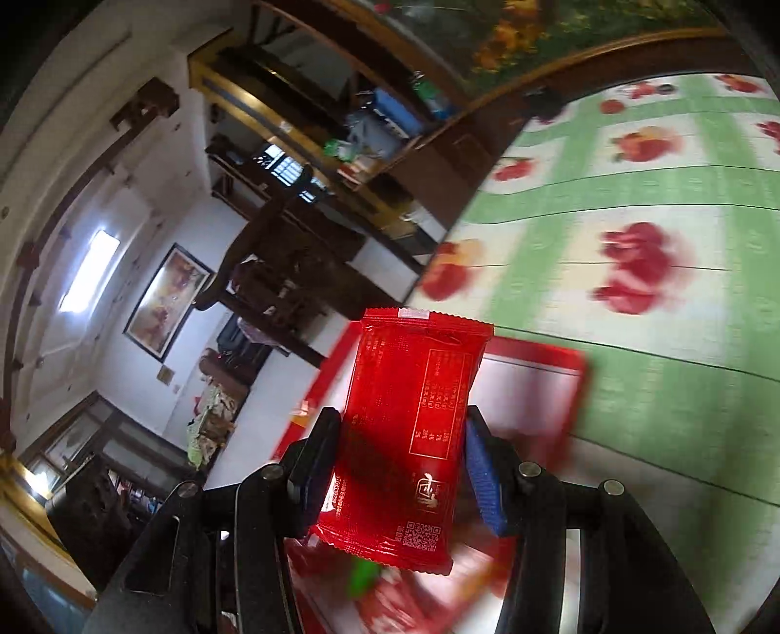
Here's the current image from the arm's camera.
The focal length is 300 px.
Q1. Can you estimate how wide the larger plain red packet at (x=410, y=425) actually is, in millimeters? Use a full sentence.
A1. The breadth of the larger plain red packet at (x=410, y=425) is about 49 millimeters.

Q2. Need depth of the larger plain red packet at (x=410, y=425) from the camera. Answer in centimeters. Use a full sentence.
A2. The z-distance from the camera to the larger plain red packet at (x=410, y=425) is 11.4 centimeters.

